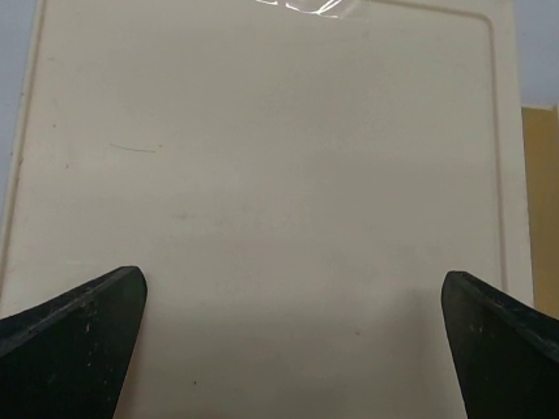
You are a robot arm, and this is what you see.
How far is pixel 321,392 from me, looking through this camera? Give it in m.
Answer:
0.155 m or so.
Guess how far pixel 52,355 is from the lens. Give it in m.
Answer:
I'd estimate 0.100 m.
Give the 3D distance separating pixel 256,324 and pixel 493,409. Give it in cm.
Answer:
Looks like 7.4 cm.
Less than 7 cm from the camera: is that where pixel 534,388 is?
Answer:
No.
